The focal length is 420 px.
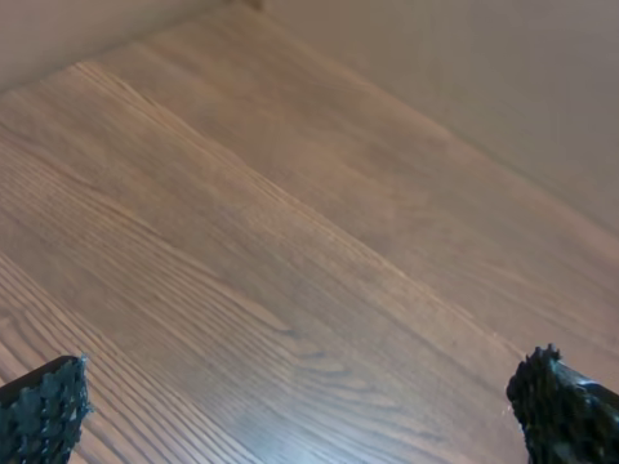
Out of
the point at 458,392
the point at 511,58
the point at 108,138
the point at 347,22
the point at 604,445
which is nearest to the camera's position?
the point at 604,445

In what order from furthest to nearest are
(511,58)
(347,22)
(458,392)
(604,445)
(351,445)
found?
(347,22)
(511,58)
(458,392)
(351,445)
(604,445)

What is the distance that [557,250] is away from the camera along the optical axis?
67.0cm

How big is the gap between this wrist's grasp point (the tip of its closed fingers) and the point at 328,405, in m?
0.335

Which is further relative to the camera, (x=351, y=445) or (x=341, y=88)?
(x=341, y=88)

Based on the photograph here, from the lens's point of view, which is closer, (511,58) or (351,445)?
(351,445)

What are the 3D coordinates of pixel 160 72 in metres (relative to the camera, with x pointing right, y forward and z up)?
(-0.224, 0.617, 0.239)

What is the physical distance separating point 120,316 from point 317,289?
0.686 feet

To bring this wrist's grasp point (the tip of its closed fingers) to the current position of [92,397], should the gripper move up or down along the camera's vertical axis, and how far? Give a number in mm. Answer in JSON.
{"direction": "down", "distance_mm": 104}

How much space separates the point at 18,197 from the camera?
42.2cm

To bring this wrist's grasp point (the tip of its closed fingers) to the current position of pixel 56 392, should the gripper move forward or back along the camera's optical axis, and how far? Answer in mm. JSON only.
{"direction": "back", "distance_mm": 18}

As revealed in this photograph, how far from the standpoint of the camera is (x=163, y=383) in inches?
14.31

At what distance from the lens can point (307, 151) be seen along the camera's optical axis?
2.023 ft

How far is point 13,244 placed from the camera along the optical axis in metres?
0.392

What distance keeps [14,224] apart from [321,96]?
0.498 m

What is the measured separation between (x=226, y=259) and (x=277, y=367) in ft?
0.429

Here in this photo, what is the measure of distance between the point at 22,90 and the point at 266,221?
35.3cm

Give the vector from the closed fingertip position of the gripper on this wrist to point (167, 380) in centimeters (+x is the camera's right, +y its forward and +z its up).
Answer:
(-12.1, 27.1, -9.9)

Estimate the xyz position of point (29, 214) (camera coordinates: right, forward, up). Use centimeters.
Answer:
(-28.9, 41.5, 1.8)

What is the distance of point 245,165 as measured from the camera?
55.9 centimetres

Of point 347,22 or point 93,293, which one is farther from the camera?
point 347,22

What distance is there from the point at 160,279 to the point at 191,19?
1.739 ft

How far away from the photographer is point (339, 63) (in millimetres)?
804

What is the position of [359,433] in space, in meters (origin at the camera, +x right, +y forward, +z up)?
(0.046, 0.396, -0.190)

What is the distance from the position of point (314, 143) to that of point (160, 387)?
1.331ft

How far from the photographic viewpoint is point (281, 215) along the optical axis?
52.6 centimetres

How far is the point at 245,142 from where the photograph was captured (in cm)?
58.5
